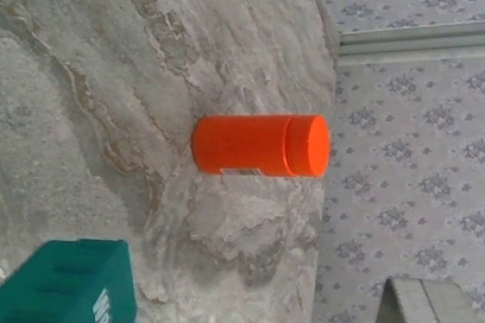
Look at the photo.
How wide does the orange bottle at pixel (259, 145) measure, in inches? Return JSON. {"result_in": 1.9}
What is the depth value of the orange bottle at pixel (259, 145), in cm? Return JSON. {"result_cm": 38.0}
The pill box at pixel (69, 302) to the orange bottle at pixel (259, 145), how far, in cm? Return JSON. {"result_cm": 28.7}
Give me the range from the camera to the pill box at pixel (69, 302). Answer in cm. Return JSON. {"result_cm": 10.0}
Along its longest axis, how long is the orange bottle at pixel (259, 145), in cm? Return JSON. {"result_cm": 12.0}
